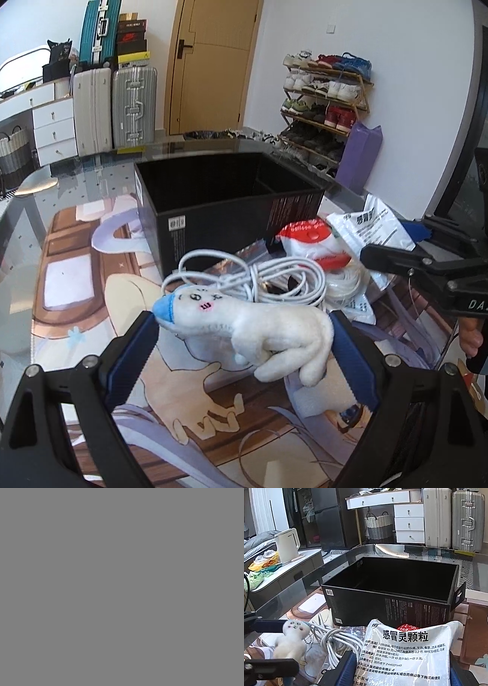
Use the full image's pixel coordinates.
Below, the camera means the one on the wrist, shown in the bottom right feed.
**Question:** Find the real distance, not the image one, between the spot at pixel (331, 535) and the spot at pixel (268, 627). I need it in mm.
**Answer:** ~2407 mm

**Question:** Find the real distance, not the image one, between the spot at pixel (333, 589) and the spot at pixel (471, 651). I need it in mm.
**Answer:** ~201 mm

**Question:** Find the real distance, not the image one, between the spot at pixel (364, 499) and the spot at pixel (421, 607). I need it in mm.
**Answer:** ~2110 mm

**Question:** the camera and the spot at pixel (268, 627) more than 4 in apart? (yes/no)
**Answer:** Yes

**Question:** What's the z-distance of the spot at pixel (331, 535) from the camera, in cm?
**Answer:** Close to 244.0 cm.

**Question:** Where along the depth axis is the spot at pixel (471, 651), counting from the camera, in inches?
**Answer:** The spot at pixel (471, 651) sits about 7.1 in away.

